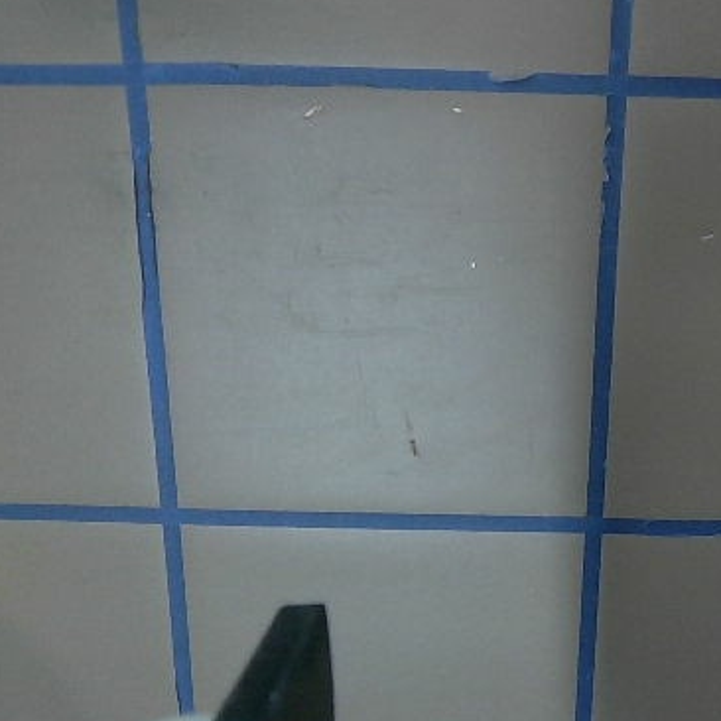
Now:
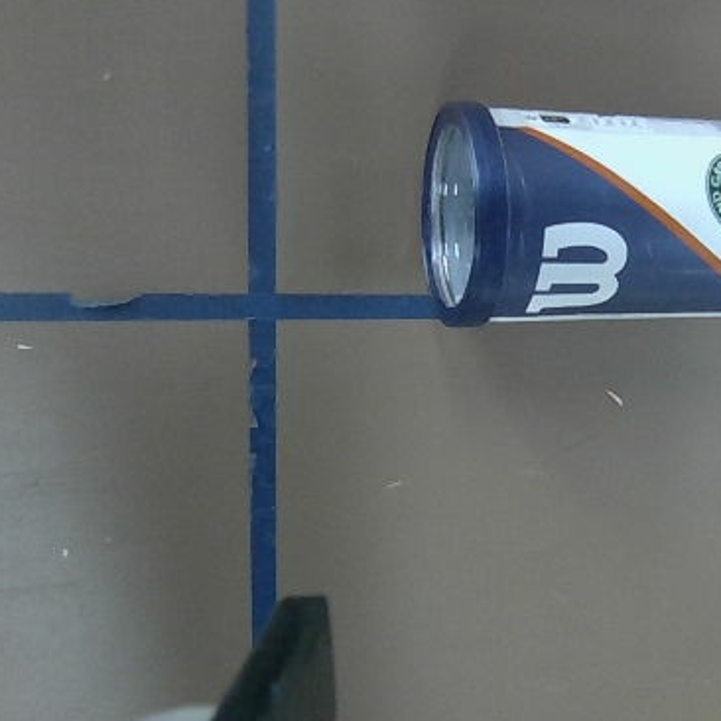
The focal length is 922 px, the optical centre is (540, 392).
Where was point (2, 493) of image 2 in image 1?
[437, 217]
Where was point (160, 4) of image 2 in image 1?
out of view
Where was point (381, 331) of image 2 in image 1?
[705, 108]
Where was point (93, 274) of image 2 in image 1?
[505, 58]
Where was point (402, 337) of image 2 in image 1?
out of view
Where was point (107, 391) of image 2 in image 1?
[508, 146]
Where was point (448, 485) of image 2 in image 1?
out of view
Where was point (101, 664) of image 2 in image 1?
[489, 354]
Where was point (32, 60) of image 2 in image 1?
out of view
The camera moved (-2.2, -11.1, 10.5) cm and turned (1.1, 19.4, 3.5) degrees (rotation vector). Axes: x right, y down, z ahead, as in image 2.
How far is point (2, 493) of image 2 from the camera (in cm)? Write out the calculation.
Same point in image 1: (437, 217)
Lens distortion: small
With the camera's turn undone = (437, 217) rotated by (-1.1, -19.4, -3.5) degrees = (84, 236)
Parallax in y = 236 - 493 = -257 px
Pixels from centre = 236 - 392 = -156 px
Depth = (focal length * move down - pixels from centre * move ahead) / parallax = (922 * (-11.1) - (-156) * 10.5) / (-257) = (-10234.2 - (-1638)) / (-257) = -8596.2 / (-257) = 33.4 cm
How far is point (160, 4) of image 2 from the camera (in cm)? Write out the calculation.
Same point in image 1: out of view, so can't triangulate
Depth ~ 31.1 cm
